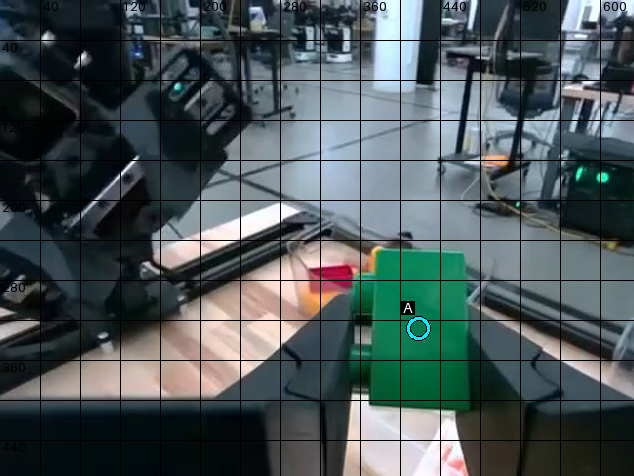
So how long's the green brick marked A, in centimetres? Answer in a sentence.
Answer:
The estimate for the length of the green brick marked A is 3.2 cm.
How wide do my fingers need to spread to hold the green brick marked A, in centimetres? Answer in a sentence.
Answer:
The width across the green brick marked A works out to 1.9 cm.
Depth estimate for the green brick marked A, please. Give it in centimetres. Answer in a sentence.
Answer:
From where the picture was taken, the green brick marked A is about 8.7 cm away.
